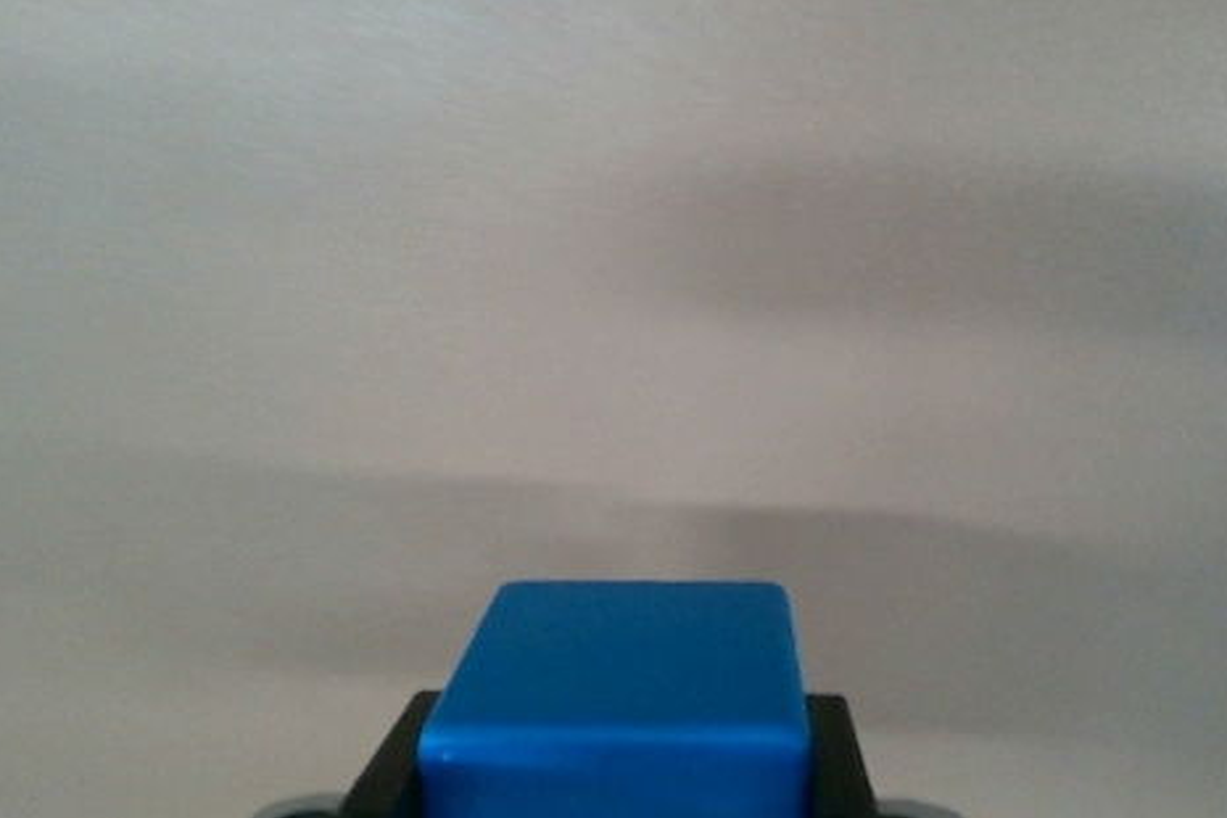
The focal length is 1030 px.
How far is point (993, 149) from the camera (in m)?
0.206
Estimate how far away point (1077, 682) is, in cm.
23.5
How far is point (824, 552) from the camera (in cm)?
23.0
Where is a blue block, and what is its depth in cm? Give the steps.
Position in the image: (618, 729)
Edge pixels: (426, 795), (806, 795)
Apparent size = 806 - 426 = 380 px
Actual size ≈ 4.7 cm
Distance from the camera = focal length * actual size / apparent size = 1030 * 4.7 / 380 = 12.7 cm
